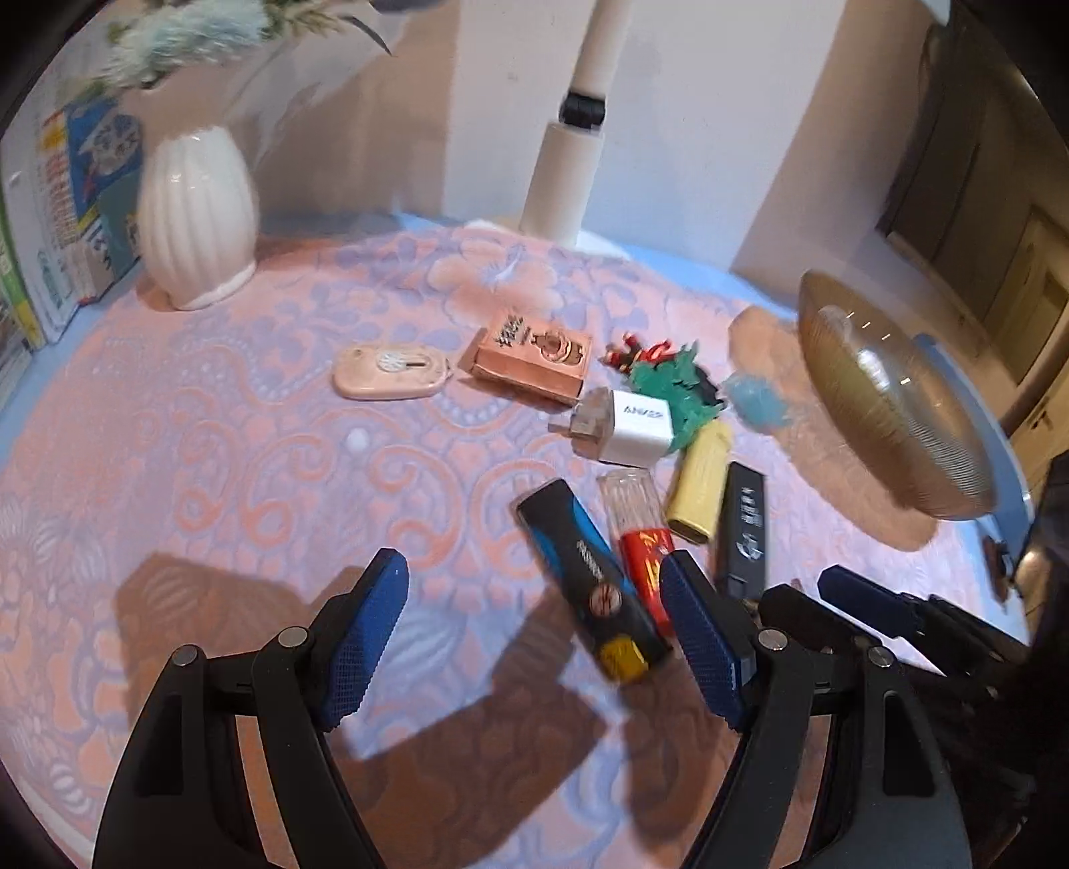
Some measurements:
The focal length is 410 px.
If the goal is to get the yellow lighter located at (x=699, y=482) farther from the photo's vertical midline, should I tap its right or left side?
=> Left
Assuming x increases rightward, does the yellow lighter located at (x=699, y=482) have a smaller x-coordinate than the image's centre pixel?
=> No
